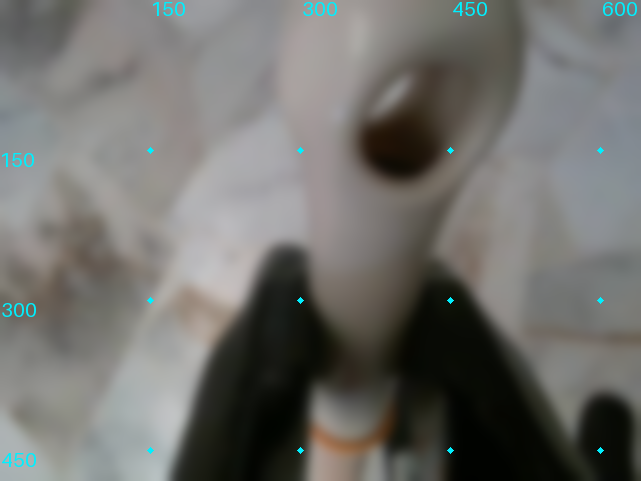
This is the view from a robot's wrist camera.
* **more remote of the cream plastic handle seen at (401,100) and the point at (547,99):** The point at (547,99).
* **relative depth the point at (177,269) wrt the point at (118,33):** -13.2 centimeters.
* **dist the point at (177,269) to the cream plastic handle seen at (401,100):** 72.3 centimeters.
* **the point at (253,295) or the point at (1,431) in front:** The point at (253,295).
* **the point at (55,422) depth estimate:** 71.6 centimeters.
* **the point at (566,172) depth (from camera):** 68.7 centimeters.
